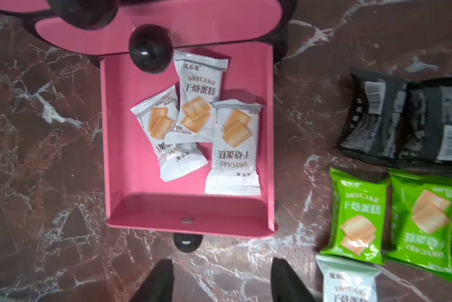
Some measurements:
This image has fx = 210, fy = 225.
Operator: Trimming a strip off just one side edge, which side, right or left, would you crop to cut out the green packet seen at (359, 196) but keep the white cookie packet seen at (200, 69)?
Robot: right
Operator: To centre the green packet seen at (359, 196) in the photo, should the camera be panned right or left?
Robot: right
